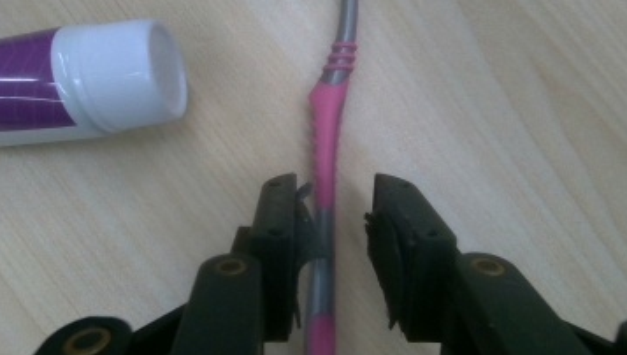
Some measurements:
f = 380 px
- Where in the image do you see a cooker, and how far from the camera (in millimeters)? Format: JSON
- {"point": null, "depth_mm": null}
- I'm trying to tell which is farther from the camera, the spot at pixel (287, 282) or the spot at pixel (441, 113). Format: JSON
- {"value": "spot at pixel (441, 113)"}
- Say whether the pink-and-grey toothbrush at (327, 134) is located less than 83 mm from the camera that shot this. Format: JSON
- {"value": false}
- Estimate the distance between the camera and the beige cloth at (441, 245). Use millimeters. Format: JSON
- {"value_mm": null}
